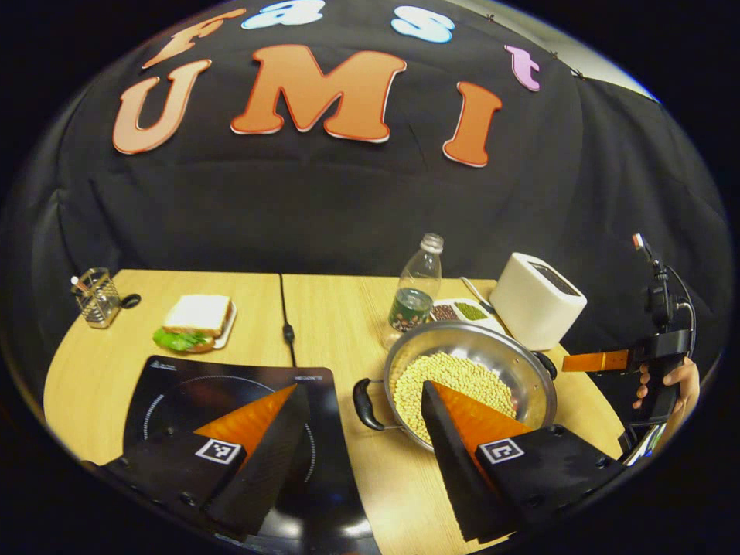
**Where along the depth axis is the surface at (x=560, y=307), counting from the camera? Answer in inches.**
14.5 in.

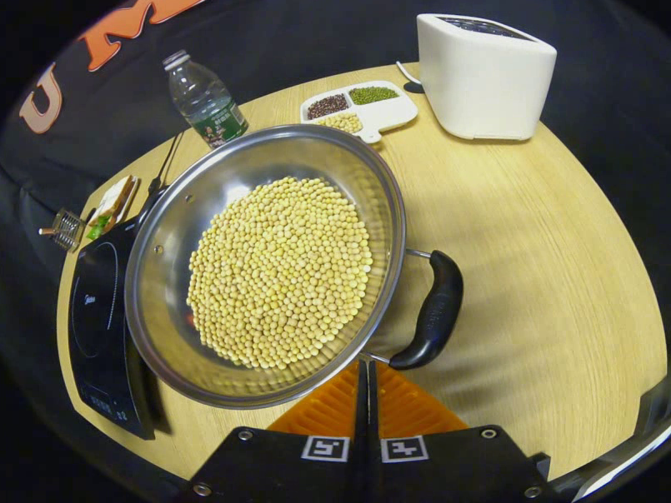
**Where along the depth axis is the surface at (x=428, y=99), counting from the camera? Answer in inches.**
12.7 in.

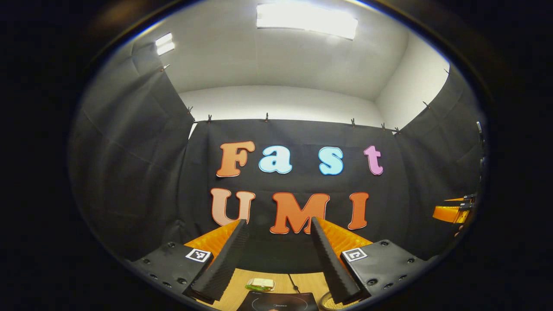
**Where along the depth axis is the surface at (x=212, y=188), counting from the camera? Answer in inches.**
32.9 in.

